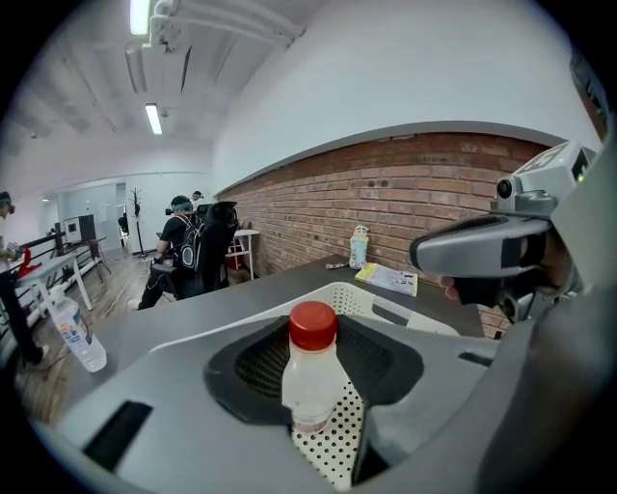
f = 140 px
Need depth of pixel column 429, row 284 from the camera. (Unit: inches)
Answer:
22.3
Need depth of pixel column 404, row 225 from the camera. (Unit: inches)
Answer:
25.1
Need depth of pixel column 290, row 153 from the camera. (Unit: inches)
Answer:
37.9
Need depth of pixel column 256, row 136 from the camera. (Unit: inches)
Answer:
52.0
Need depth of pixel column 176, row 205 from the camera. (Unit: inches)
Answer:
44.8
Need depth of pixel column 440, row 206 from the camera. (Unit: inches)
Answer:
19.8
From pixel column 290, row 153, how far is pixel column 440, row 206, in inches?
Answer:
38.7
